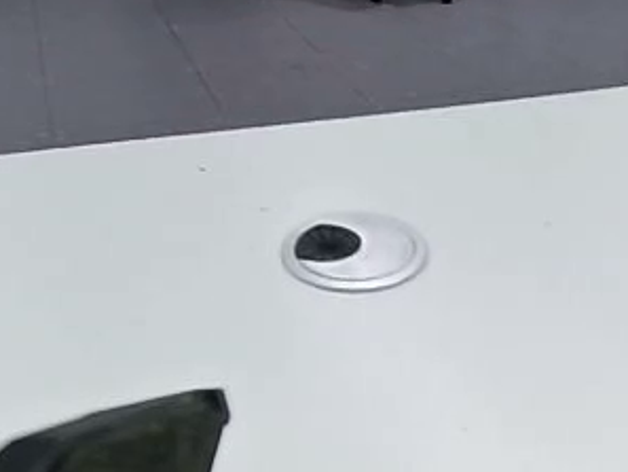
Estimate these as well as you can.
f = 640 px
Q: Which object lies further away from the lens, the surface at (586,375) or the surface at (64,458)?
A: The surface at (586,375).
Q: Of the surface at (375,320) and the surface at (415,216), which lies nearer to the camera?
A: The surface at (375,320).
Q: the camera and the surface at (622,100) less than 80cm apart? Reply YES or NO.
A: YES.
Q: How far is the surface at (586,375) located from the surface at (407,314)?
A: 7.2cm.
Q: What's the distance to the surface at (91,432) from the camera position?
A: 7.4cm.
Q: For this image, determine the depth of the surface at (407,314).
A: 24.3cm.
